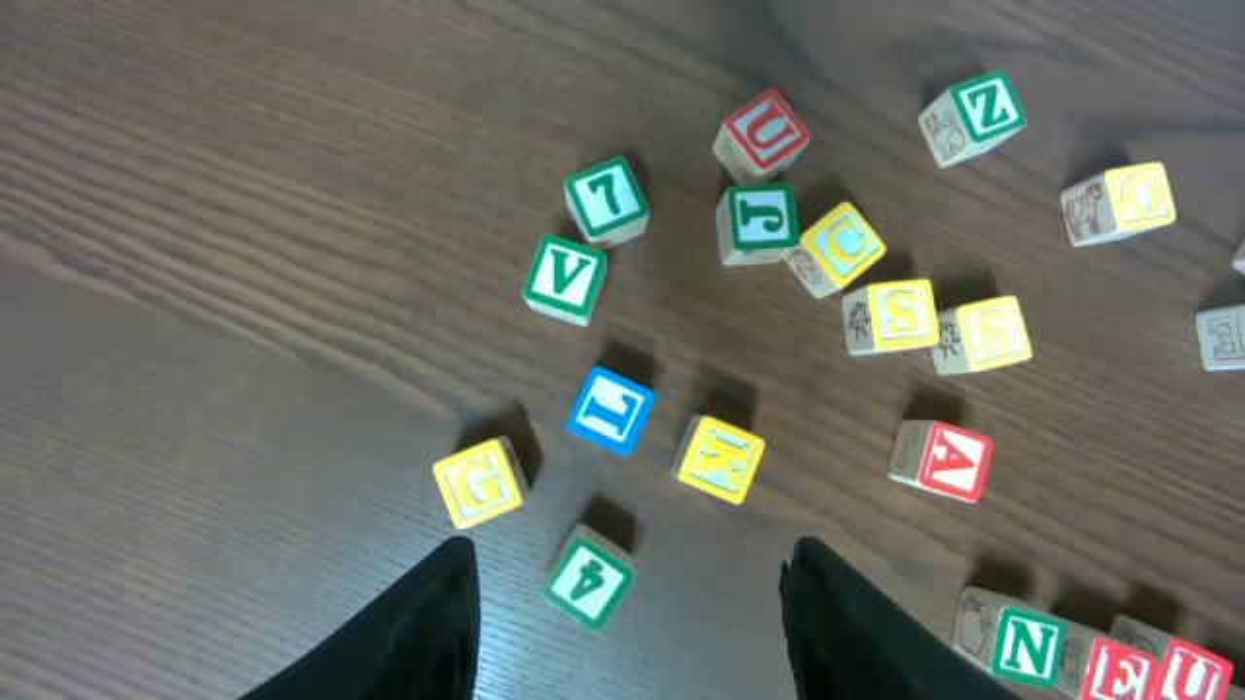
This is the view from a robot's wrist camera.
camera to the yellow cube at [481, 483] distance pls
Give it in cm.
26.6 centimeters.
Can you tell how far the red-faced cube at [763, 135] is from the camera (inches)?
11.3 inches.
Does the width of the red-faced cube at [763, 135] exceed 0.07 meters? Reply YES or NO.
NO.
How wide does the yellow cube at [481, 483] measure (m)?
0.033 meters.
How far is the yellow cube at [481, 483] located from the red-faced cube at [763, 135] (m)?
0.198 meters.
